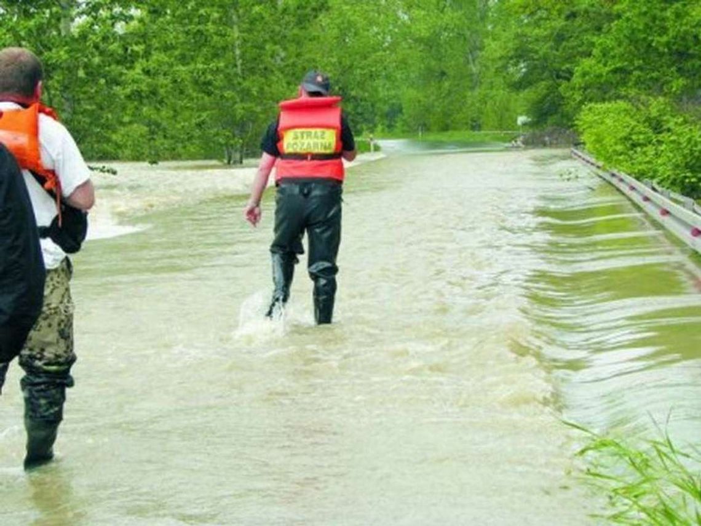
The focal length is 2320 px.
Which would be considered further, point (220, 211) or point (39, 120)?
point (220, 211)

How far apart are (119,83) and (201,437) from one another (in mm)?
51542

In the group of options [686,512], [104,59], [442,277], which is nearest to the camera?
[686,512]

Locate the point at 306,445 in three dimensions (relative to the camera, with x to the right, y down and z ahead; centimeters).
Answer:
(-23, 97, 1236)

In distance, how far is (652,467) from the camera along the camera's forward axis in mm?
9063

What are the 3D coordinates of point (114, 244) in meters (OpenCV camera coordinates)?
(-3.66, -0.29, 35.99)

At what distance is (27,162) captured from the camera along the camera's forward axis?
35.4ft

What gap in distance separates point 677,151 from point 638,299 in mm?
16539

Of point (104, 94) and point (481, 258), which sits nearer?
point (481, 258)

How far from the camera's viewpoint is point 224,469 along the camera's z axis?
1157 cm

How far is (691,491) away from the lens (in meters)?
7.83

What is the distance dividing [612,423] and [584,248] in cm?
1668

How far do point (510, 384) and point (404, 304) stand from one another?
715cm

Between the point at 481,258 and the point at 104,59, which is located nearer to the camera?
the point at 481,258

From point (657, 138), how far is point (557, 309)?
26246 mm

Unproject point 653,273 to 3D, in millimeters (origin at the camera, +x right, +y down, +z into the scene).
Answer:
(3050, 105, 23295)

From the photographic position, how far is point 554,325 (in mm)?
19357

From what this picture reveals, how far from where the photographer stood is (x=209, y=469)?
11.6 meters

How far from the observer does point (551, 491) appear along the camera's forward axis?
10.4m

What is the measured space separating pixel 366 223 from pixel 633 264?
14.7m

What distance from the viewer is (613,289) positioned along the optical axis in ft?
72.2

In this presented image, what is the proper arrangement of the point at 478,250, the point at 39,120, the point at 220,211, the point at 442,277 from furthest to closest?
the point at 220,211 → the point at 478,250 → the point at 442,277 → the point at 39,120

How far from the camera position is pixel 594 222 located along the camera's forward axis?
36165 mm
